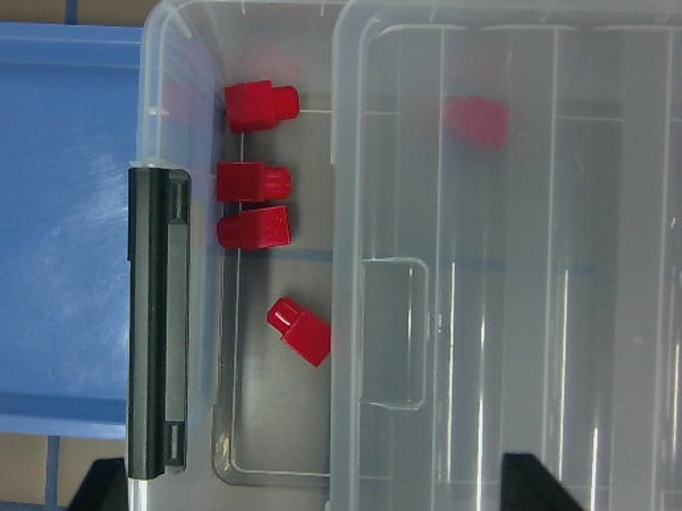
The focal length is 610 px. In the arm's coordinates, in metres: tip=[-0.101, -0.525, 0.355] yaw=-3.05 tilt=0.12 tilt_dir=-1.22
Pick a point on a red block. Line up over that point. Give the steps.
Red block: at (304, 332)
Going straight down, the gripper lands at: (295, 323)
Error right in the picture ≈ 0.006 m
Error up in the picture ≈ -0.007 m
Picture right, in the arm's axes = (cos(yaw), sin(yaw)) = (cos(-3.05), sin(-3.05)) = (-0.996, -0.091)
Picture up, in the arm's axes = (-sin(yaw), cos(yaw)) = (0.091, -0.996)
Move = error right · picture right + error up · picture up = 0.006 · (-0.996, -0.091) + (-0.007) · (0.091, -0.996) = (-0.007, 0.006) m
Target = tip + move = (-0.101, -0.525) + (-0.007, 0.006) = (-0.108, -0.519) m
Length of the move = √((-0.007)² + 0.006²) = 0.009 m
Lined up to begin with (within 0.02 m)? 0.009 < 0.02, so yes
